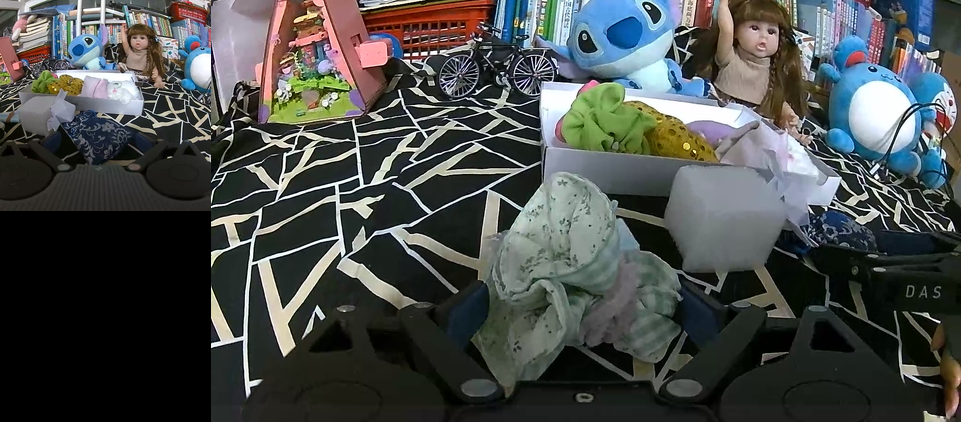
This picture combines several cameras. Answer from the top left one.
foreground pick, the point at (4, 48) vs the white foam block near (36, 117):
the white foam block near (36, 117)
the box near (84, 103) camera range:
23.6 cm
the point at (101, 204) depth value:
3.4 cm
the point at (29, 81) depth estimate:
43.6 cm
